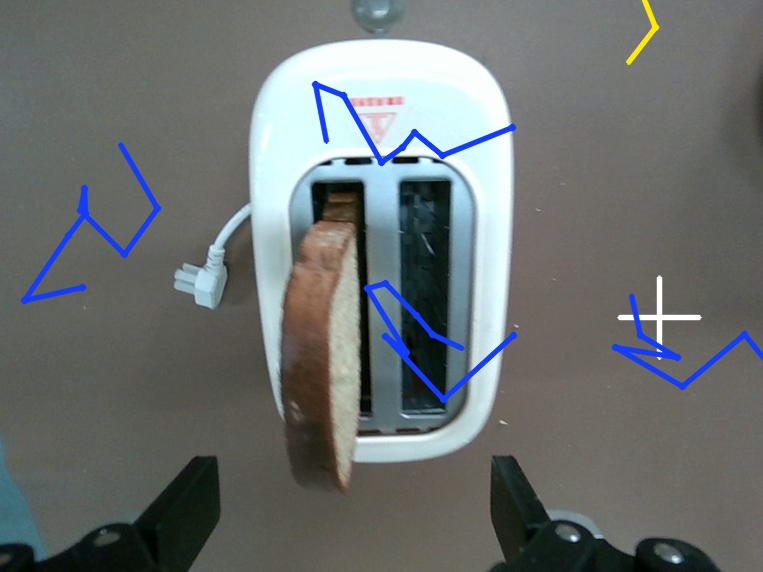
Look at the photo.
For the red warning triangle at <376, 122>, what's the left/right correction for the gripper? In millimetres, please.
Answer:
right: 6
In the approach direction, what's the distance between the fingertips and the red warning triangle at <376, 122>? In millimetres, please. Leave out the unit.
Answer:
52
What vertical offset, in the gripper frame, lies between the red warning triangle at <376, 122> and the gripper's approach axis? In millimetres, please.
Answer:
up: 133
